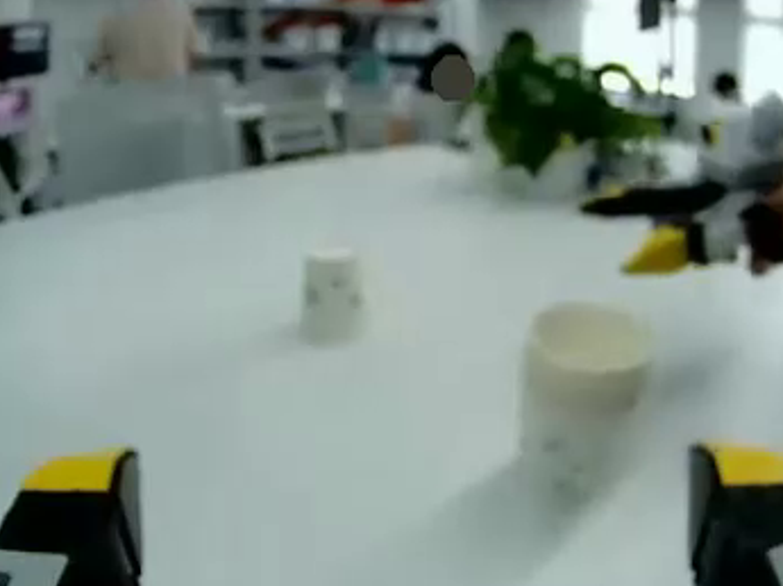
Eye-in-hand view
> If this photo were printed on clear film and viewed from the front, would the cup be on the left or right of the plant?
left
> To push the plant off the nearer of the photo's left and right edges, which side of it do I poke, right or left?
left
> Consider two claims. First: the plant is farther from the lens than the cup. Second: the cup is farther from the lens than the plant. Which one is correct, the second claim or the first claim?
the first claim
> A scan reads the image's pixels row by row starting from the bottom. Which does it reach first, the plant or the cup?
the cup
